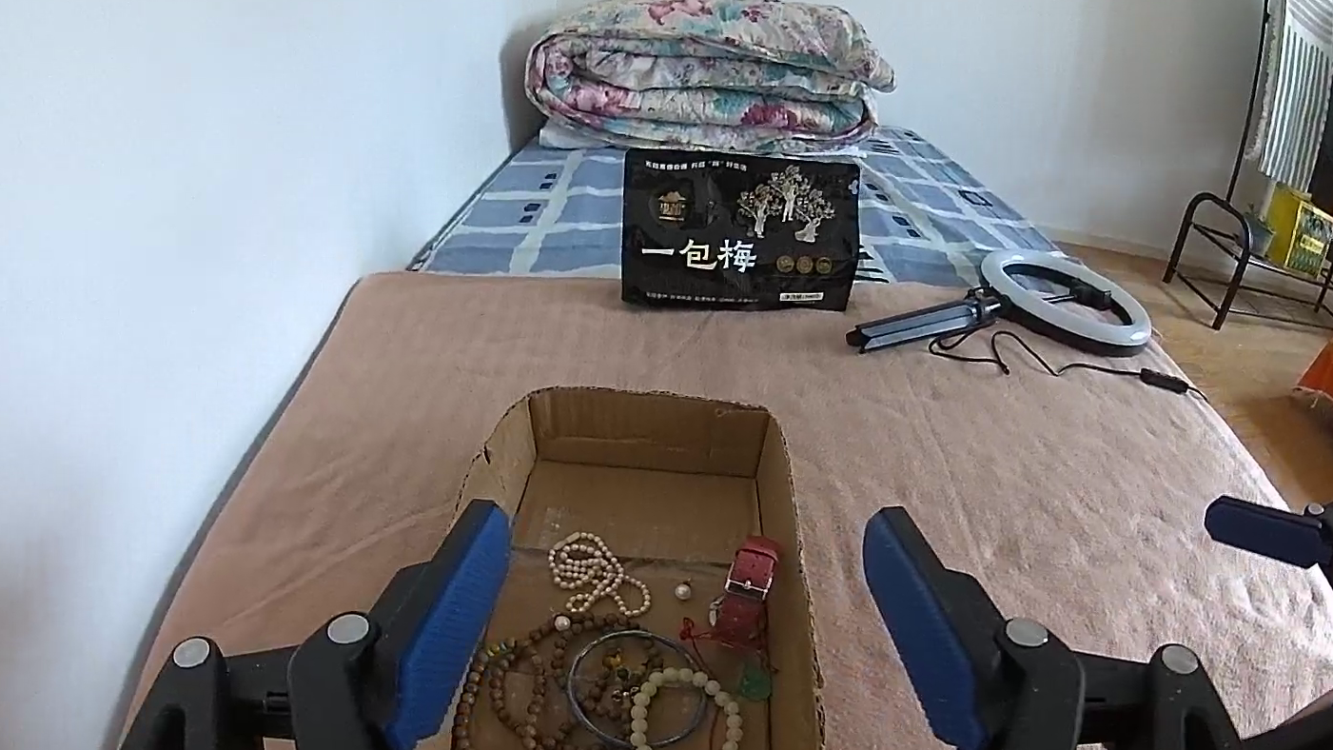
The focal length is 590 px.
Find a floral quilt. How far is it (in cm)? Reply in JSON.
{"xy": [744, 73], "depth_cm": 106.8}
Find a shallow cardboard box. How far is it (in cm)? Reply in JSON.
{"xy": [670, 478], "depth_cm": 39.3}
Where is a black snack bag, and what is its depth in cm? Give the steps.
Position in the image: (717, 228)
Endpoints: (623, 227), (858, 234)
Size in pixels = sqrt((858 - 623)^2 + (234 - 227)^2) = 235 px
Real size ≈ 23.4 cm
Distance from the camera = focal length * real size / size in pixels = 590 * 23.4 / 235 = 58.7 cm
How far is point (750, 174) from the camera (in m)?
0.543
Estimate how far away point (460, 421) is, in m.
0.432
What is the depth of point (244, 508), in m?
0.331
